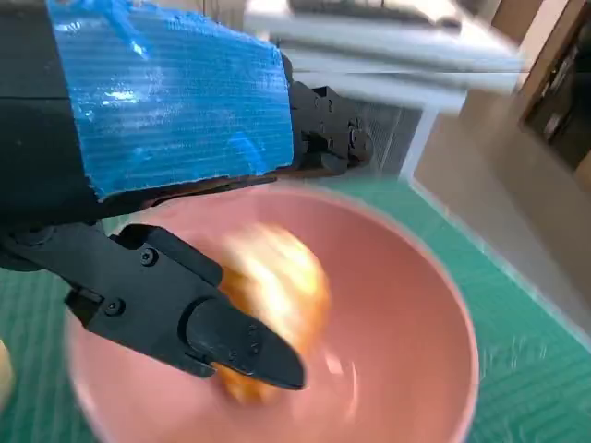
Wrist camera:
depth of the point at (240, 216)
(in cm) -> From where the picture was taken, the point at (240, 216) is about 24.0 cm away.
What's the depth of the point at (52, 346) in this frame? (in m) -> The depth of the point at (52, 346) is 0.238 m.
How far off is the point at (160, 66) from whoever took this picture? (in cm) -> The point at (160, 66) is at a depth of 6.0 cm.
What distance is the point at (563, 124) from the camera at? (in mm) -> Along the camera's viewing axis, the point at (563, 124) is 2332 mm out.
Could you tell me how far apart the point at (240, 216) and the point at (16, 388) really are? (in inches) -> A string stretched from the point at (240, 216) to the point at (16, 388) would measure 6.6 in.
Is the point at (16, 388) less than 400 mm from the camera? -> yep
